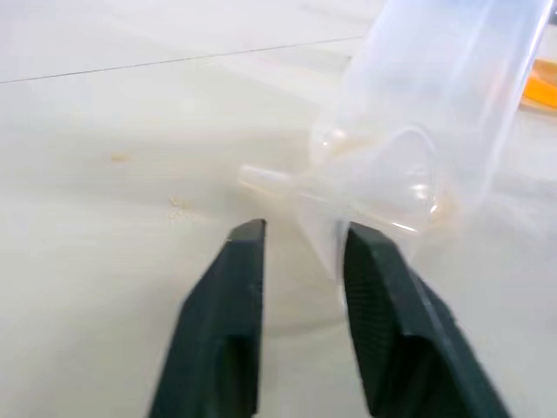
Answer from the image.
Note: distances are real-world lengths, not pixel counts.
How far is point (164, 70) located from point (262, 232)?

approx. 0.178 m

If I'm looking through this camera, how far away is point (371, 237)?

approx. 0.083 m

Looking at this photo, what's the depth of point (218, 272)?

approx. 0.071 m

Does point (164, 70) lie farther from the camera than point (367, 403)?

yep

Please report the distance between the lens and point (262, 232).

approx. 0.084 m

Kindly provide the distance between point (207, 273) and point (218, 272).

approx. 0.003 m

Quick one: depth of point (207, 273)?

approx. 0.072 m

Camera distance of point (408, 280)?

approx. 0.068 m

